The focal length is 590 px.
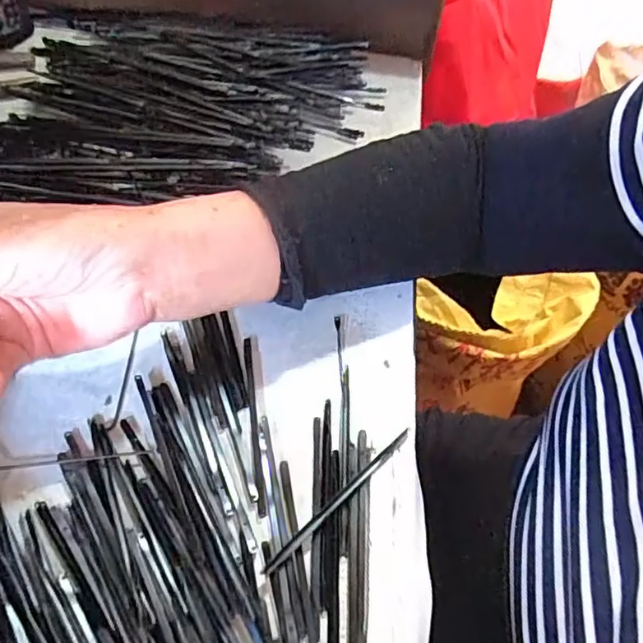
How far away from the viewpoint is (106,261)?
0.241 m

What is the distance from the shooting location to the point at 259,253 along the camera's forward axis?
0.924 ft

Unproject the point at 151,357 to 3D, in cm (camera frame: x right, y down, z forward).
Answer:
(-9.0, 1.9, 31.3)

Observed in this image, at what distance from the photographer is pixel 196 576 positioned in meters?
0.242

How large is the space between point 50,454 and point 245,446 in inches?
3.56

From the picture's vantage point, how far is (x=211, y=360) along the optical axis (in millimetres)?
315

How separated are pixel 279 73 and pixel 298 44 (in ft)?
0.149

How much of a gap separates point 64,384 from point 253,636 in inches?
6.10

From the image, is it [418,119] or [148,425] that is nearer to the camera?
[148,425]

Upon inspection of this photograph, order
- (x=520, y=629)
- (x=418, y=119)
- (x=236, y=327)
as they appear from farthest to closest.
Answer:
(x=418, y=119), (x=236, y=327), (x=520, y=629)

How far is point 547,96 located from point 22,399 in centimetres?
112.8

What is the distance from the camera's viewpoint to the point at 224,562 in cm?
24.6

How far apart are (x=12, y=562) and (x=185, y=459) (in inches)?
3.14

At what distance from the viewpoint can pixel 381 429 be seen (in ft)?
0.958

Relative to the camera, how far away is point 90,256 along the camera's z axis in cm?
23.7

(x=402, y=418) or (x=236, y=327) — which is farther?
(x=236, y=327)

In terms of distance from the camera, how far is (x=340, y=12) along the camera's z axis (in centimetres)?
57.3

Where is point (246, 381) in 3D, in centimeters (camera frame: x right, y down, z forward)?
(-3.9, 3.1, 30.7)

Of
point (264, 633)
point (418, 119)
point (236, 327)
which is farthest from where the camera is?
point (418, 119)

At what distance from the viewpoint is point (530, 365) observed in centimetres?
67.3

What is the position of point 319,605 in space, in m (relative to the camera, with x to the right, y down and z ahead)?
(-0.001, 0.116, 0.241)

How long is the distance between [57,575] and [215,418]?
0.095 meters

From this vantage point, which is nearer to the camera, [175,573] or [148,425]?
[175,573]
